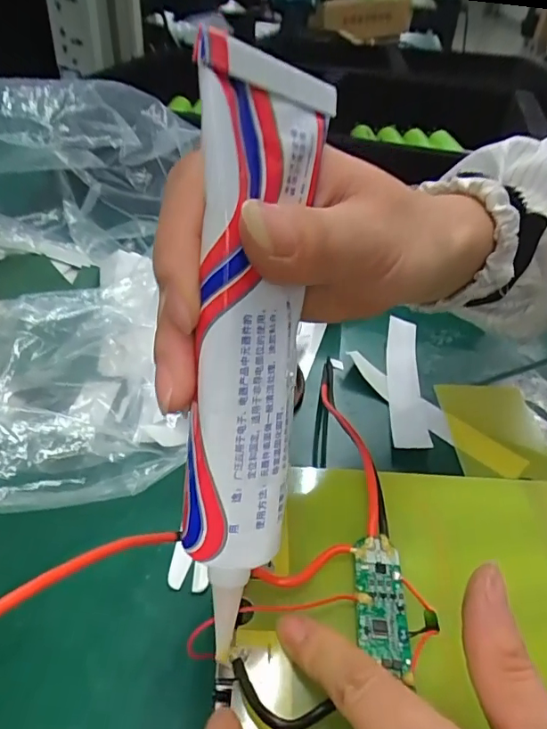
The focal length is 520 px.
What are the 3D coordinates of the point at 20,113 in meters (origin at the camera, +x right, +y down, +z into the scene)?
(-0.144, -0.143, 0.293)

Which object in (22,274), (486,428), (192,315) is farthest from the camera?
(22,274)

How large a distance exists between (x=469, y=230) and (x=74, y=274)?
1.230 feet

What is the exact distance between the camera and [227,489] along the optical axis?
0.142m

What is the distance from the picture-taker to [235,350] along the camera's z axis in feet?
0.428

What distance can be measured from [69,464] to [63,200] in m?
0.276

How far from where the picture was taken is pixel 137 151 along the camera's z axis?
15.45 inches

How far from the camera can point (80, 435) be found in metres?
0.277

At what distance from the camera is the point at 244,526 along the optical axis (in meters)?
0.146

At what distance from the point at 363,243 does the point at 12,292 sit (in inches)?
14.36

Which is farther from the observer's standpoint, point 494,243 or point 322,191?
point 494,243

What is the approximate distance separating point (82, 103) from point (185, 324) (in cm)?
26.1

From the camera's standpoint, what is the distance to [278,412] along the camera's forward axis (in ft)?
0.463

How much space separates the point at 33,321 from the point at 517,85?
0.810 metres

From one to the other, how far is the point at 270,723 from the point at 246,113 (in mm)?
169

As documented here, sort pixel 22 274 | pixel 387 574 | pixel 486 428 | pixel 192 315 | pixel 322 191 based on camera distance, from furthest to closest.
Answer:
pixel 22 274 → pixel 486 428 → pixel 387 574 → pixel 322 191 → pixel 192 315

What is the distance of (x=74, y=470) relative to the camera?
270 millimetres

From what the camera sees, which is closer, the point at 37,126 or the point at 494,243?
the point at 494,243

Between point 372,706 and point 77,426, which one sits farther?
point 77,426

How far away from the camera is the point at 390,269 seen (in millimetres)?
157

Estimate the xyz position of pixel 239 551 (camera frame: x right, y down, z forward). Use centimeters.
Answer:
(-1.0, 5.3, 14.8)

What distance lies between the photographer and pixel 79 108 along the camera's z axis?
0.320 m

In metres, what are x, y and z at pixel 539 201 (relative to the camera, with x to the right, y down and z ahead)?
(0.135, -0.083, 0.262)
